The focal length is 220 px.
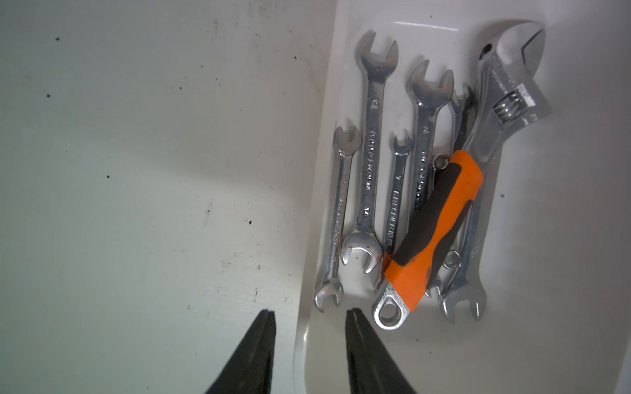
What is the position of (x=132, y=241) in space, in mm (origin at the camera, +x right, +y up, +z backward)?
(-132, -32, -161)

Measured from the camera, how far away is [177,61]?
0.151 metres

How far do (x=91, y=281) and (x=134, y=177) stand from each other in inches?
3.22

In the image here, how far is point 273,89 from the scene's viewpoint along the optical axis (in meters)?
0.154

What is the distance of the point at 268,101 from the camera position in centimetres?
15.4

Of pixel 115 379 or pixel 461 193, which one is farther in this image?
pixel 115 379

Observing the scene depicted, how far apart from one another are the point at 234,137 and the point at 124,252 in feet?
0.375

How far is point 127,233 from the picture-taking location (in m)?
0.161

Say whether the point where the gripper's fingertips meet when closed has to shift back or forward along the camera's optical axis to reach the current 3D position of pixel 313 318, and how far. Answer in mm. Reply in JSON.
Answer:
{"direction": "forward", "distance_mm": 74}

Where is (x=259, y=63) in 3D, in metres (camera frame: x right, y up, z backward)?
(-0.037, 0.084, -0.152)

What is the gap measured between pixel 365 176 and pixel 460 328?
13.6 centimetres

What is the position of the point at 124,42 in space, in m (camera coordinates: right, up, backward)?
(-0.128, 0.096, -0.149)

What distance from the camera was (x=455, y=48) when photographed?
154 mm

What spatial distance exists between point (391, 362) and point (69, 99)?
23.5 centimetres

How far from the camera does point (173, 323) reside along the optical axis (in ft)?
0.551

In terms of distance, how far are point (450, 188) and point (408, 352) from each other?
4.96 inches

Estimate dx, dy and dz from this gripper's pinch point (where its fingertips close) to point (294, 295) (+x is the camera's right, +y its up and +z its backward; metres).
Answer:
(-0.014, -0.021, -0.073)

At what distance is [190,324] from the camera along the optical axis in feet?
0.552

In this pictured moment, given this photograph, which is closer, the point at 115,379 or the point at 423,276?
the point at 423,276

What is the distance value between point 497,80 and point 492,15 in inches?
1.98

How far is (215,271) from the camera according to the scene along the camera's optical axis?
0.541 feet

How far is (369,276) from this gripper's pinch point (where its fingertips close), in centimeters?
8.6

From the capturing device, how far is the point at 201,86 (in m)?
0.153

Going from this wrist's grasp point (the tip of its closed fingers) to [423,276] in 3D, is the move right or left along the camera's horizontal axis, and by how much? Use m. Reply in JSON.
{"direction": "right", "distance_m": 0.074}

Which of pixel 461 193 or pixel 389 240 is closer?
pixel 461 193
